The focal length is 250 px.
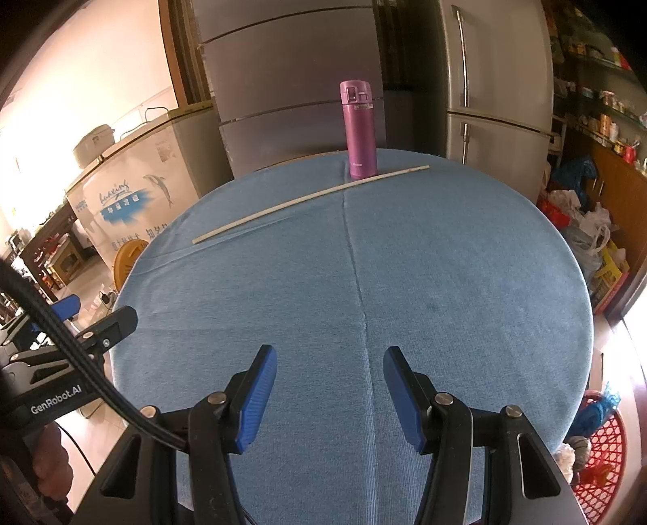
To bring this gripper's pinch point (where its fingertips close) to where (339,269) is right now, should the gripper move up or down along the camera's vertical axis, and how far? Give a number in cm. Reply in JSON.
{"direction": "up", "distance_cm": 5.6}

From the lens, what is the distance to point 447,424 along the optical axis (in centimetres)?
6.5

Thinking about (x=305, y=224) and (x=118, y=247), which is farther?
(x=118, y=247)

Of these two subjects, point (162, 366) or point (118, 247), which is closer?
point (162, 366)

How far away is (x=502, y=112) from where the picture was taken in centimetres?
57.3

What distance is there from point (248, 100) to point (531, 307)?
911 mm

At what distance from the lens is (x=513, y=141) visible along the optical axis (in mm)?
639

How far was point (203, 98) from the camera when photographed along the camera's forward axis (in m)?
1.137

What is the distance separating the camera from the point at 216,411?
0.227ft

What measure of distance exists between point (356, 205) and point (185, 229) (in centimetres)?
37.5

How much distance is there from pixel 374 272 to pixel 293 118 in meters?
0.675

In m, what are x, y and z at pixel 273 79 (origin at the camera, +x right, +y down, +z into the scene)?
(-0.172, -0.653, 0.576)

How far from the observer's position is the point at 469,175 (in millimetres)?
506

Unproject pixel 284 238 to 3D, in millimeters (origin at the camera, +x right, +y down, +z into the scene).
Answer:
(-69, -74, 390)

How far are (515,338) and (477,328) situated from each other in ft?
0.164

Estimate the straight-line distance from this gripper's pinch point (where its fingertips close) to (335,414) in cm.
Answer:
10.2

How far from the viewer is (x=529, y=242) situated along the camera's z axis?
0.313 meters

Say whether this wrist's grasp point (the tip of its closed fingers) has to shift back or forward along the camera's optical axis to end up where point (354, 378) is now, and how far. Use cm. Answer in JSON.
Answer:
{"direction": "forward", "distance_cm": 8.9}

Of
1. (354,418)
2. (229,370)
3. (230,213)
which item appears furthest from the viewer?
(230,213)

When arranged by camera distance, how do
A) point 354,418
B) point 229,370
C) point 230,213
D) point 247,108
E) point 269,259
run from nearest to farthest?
point 354,418 < point 229,370 < point 269,259 < point 230,213 < point 247,108

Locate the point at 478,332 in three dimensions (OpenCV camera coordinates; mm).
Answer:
(161, 51, 227)

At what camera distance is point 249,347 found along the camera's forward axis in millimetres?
255

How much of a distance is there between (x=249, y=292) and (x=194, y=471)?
11.10 inches

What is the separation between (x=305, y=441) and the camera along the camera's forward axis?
0.181 m

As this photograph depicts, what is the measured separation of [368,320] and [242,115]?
0.808 m

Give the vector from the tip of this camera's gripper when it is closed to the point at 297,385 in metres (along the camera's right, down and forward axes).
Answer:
(-0.030, 0.059, 0.091)

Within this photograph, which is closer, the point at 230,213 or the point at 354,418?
the point at 354,418
